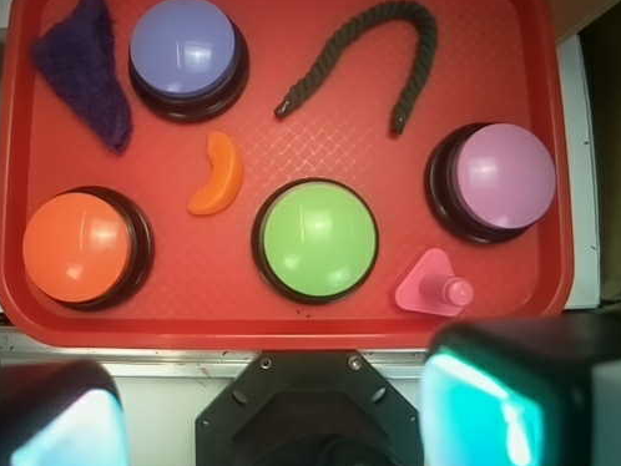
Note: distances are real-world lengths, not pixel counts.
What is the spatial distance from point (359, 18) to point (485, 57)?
4.01 inches

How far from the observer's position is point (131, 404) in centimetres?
26.9

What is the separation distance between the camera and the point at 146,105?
28.2cm

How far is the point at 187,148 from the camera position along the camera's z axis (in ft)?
0.942

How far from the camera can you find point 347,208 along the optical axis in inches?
10.20

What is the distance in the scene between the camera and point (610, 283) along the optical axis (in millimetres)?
316

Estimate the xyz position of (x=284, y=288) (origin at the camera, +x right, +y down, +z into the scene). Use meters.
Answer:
(-0.016, 0.035, 0.262)

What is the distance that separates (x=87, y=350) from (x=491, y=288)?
0.947ft

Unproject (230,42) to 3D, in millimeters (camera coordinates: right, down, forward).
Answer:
(-52, -124, 264)

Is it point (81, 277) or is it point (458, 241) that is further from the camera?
point (458, 241)

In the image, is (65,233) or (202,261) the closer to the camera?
(65,233)

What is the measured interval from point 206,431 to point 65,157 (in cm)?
21.4

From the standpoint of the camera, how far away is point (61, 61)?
273 millimetres

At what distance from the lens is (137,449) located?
10.53 inches

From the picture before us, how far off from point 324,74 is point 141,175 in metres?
0.150

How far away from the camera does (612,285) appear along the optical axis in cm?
31.4

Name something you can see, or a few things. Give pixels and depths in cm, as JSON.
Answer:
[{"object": "red plastic tray", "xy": [545, 122], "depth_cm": 30.6}, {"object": "arch", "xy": [387, 13], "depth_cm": 30.5}]
